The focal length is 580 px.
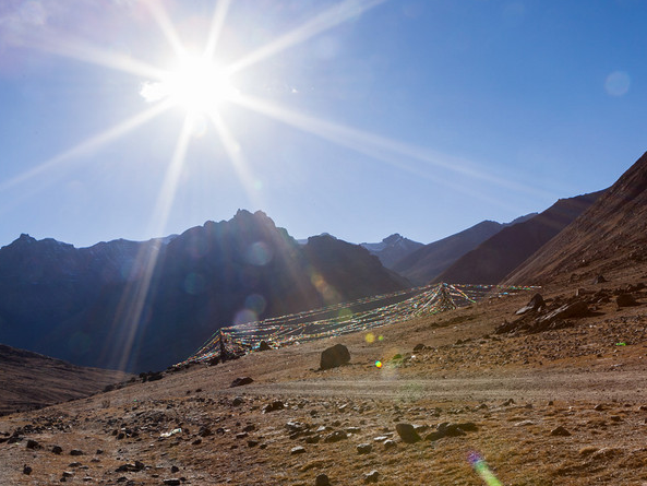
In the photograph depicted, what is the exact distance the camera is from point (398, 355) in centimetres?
4190

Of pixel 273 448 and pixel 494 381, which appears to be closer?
pixel 273 448

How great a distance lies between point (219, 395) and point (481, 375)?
17.5 metres

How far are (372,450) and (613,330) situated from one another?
20413mm

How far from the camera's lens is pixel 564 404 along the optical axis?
15.5 metres

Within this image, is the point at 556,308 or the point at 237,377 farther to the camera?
the point at 237,377

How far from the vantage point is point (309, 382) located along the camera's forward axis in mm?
35531

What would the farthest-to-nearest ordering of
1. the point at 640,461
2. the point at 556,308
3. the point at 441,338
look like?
the point at 441,338
the point at 556,308
the point at 640,461

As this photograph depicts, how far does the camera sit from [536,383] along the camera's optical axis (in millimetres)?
20652

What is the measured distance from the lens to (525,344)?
105 ft

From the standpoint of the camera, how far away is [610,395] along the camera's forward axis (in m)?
16.1

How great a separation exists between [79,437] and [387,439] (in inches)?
746

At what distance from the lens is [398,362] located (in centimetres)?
3836

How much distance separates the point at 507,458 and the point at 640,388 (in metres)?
7.74

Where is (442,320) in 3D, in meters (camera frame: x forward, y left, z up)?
(59.05, -11.95, -7.91)

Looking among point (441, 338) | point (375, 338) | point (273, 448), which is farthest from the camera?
point (375, 338)

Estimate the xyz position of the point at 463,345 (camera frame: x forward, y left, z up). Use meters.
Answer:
(38.31, -9.11, -6.77)

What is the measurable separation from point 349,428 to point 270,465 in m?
2.82

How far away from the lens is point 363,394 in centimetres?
2557

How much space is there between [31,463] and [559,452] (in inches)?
626

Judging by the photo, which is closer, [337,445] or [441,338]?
[337,445]

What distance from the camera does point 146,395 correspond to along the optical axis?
5191 cm

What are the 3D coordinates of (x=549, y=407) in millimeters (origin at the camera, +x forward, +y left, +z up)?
(15147, -5820, -4279)
